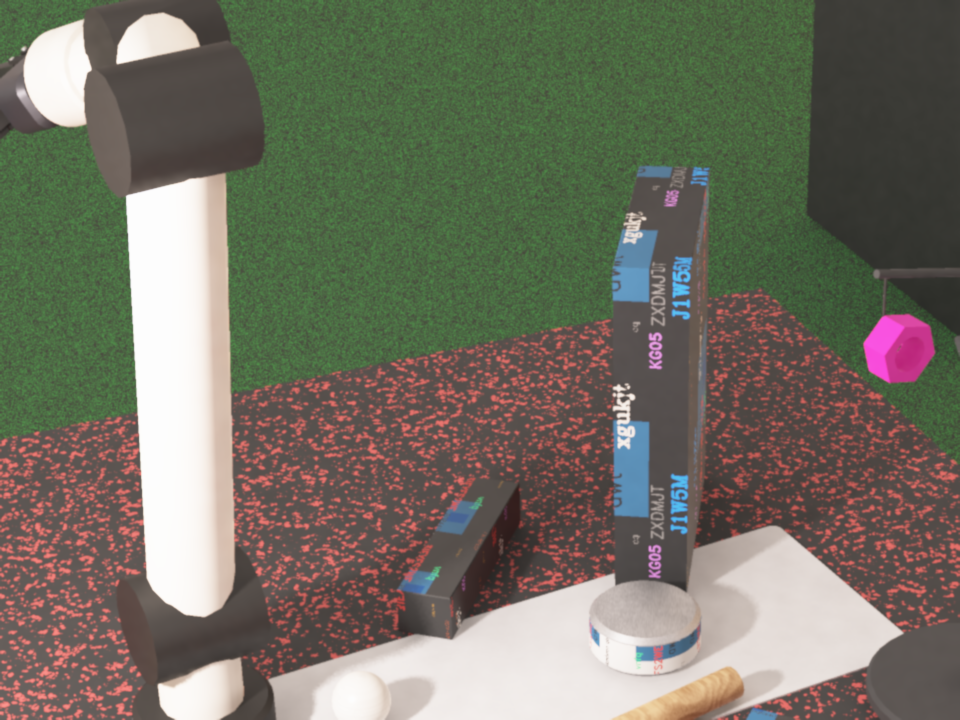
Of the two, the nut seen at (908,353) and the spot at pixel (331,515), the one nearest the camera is the nut seen at (908,353).
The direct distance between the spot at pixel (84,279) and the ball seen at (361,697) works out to 2.23 m.
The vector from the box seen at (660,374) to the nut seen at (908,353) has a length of 0.27 m.
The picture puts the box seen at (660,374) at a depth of 1.68 m.
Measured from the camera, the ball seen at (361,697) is 1.61 m away.
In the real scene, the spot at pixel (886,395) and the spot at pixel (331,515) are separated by 1.57 m, point to point.
